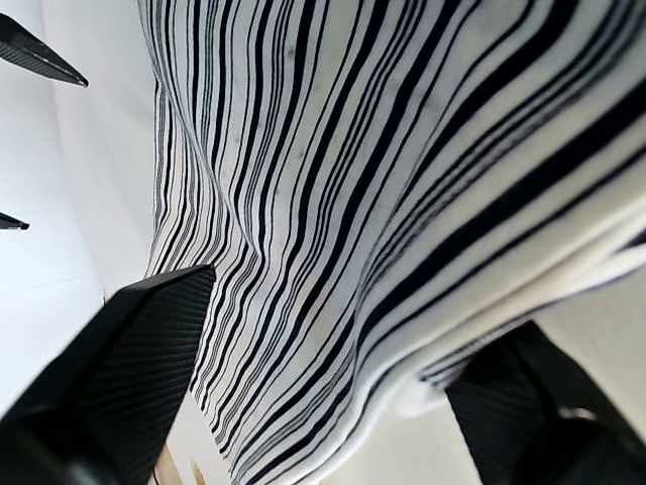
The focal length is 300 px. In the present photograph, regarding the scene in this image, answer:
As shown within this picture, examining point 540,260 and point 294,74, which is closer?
point 540,260

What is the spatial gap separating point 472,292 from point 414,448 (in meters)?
0.07

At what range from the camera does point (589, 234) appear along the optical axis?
0.07 m

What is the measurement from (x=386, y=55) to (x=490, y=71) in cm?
3.0

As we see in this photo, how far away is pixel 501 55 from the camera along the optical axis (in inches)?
2.83

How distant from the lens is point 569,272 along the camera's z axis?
0.06 meters

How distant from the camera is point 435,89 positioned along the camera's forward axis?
85 millimetres

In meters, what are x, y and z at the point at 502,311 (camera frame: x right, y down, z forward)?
(0.038, 0.011, 0.066)

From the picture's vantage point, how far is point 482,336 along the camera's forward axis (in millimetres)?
68

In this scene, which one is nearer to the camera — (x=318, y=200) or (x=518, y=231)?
(x=518, y=231)

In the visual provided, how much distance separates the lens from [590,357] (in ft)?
0.26

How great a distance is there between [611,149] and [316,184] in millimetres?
78

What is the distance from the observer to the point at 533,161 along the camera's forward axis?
70 millimetres

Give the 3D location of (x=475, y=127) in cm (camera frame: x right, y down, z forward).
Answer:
(3.8, -3.4, 7.8)

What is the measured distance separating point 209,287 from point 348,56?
3.24 inches

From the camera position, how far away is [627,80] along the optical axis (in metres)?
0.06

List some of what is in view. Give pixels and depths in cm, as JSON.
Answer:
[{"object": "cloth", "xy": [333, 202], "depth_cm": 10.6}]
